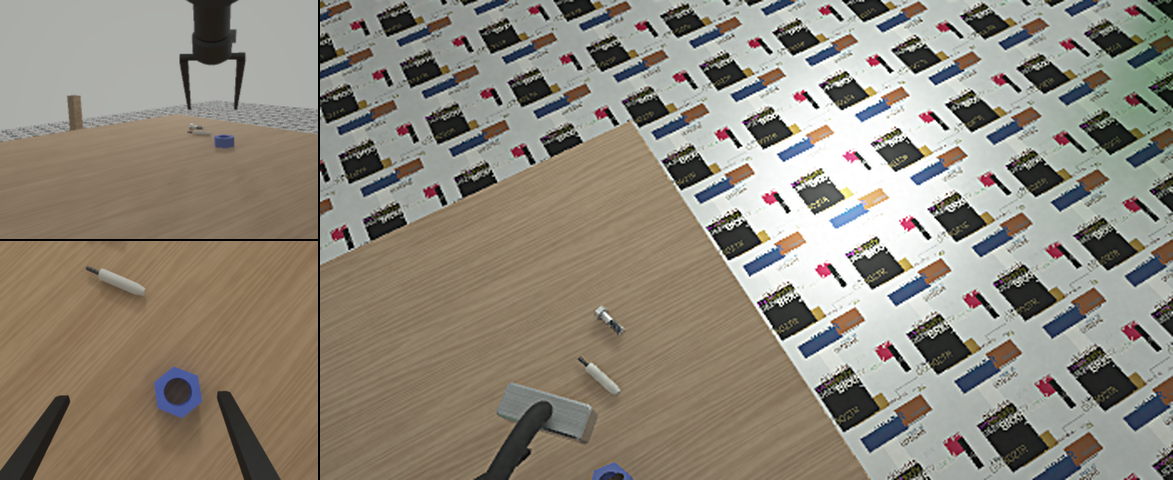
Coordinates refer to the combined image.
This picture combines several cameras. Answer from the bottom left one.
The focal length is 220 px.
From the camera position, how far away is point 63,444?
0.173m

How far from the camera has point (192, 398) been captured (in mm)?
156

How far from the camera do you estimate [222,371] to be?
17.5 cm

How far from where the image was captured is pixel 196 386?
0.516 feet

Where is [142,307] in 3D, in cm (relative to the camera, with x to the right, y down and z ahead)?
(-1.4, -4.4, 18.4)

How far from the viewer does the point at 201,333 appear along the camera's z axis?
0.588 feet

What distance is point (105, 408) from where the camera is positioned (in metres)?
0.175

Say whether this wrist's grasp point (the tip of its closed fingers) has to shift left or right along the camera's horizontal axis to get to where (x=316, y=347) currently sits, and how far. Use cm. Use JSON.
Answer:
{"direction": "right", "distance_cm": 13.3}

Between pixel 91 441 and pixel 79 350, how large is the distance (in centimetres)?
7.4

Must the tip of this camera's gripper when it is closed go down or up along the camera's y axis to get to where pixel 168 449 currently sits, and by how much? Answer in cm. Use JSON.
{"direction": "down", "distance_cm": 5.1}

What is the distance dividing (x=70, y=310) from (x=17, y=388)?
0.253 feet

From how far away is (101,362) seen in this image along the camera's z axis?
0.180 metres

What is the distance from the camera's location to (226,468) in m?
0.166

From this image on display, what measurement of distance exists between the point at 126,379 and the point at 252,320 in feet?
0.371

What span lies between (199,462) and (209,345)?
0.091m

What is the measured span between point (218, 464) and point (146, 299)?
14.2 centimetres

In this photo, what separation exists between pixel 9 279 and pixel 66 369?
0.096 metres

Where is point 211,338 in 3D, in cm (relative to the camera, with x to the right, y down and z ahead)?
(4.3, -1.8, 17.8)

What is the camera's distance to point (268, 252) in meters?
0.185

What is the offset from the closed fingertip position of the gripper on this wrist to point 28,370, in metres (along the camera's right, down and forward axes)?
(-0.100, -0.010, 0.072)

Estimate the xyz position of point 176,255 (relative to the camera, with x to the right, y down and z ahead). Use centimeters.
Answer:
(1.5, -9.0, 18.8)

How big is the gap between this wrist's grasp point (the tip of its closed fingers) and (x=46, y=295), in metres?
0.140
